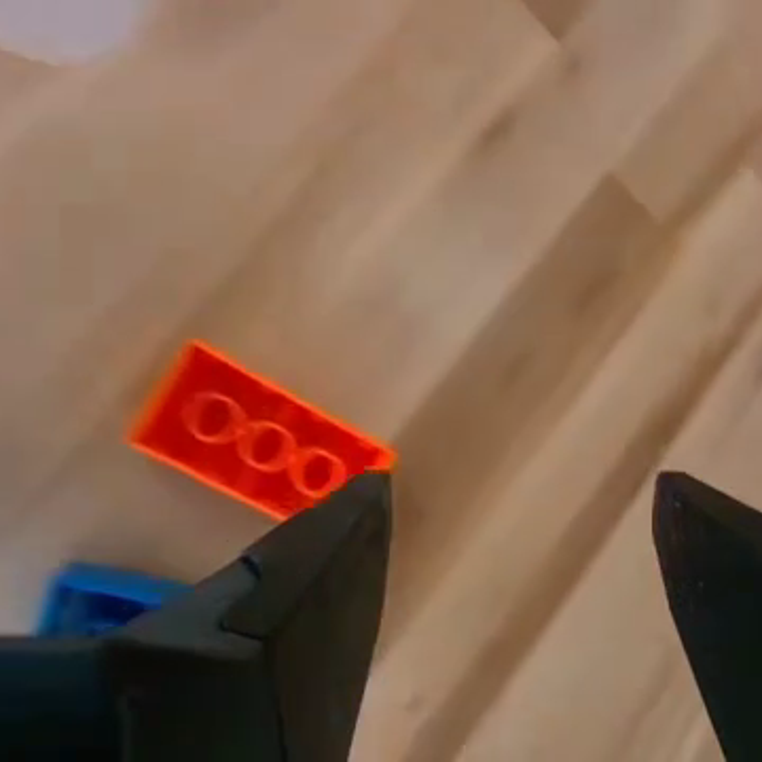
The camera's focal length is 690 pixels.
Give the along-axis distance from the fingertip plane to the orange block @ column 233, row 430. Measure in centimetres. about 7.4 centimetres
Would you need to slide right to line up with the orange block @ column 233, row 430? no
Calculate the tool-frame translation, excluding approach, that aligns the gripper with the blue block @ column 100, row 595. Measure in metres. 0.104 metres to the left / 0.053 metres down
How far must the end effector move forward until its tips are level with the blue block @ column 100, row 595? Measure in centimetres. about 4.7 centimetres
